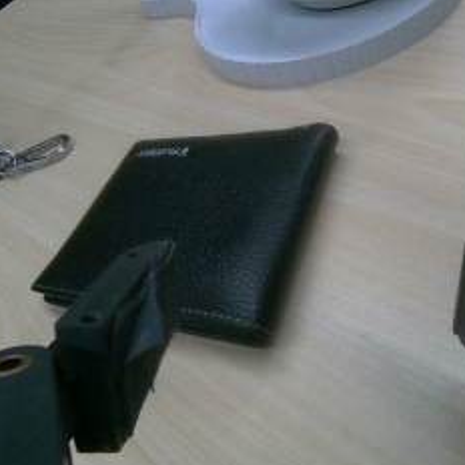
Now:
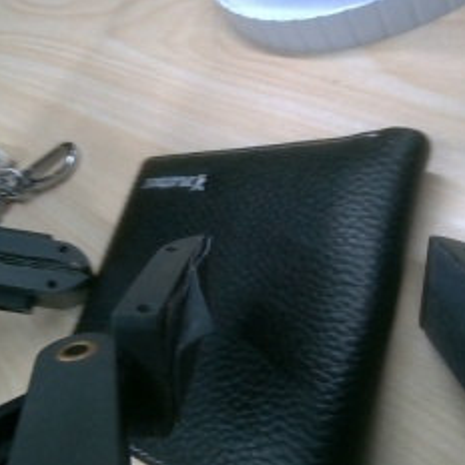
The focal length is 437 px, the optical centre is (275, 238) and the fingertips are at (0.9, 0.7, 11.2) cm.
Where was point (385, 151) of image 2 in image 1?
[309, 137]
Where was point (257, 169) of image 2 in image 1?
[224, 146]
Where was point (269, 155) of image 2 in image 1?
[231, 138]
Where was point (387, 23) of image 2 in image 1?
[317, 73]
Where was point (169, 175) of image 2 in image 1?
[160, 148]
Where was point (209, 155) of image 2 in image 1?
[188, 139]
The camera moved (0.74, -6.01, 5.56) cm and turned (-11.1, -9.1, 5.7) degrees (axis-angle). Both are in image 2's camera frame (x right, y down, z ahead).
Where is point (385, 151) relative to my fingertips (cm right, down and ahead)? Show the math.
In image 1: (309, 137)
Lens distortion: small
With the camera's turn undone = (309, 137) rotated by (11.1, 9.1, -5.7) degrees = (369, 32)
Parallax in y = 32 - 151 = -119 px
Pixels from centre = 32 - 238 = -206 px
Depth = (focal length * move down - pixels from centre * move ahead) / parallax = (437 * (-6.01) - (-206) * 5.56) / (-119) = (-2626.37 - (-1145.36)) / (-119) = -1481.01 / (-119) = 12.4 cm
Right of the camera = (x - centre x) * depth / focal length = (385 - 275) * 12.4 / 437 = 3.1 cm
Down from the camera = (y - centre y) * depth / focal length = (151 - 238) * 12.4 / 437 = -2.5 cm
Offset = (right, down, depth) - fingertips = (3.1, -2.5, 12.4) - (0.9, 0.7, 11.2) = (2.2, -3.2, 1.2) cm
Would the fingertips close on that exact spot? no
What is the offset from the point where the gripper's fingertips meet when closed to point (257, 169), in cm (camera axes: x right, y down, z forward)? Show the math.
In image 1: (224, 146)
Lens distortion: small
With the camera's turn undone = (224, 146) rotated by (11.1, 9.1, -5.7) degrees = (279, 56)
Parallax in y = 56 - 169 = -113 px
Pixels from centre = 56 - 238 = -182 px
Depth = (focal length * move down - pixels from centre * move ahead) / parallax = (437 * (-6.01) - (-182) * 5.56) / (-113) = (-2626.37 - (-1011.92)) / (-113) = -1614.45 / (-113) = 14.3 cm
Right of the camera = (x - centre x) * depth / focal length = (257 - 275) * 14.3 / 437 = -0.6 cm
Down from the camera = (y - centre y) * depth / focal length = (169 - 238) * 14.3 / 437 = -2.3 cm
Offset = (right, down, depth) - fingertips = (-0.6, -2.3, 14.3) - (0.9, 0.7, 11.2) = (-1.5, -3.0, 3.1) cm
Would the fingertips close on that exact spot? no
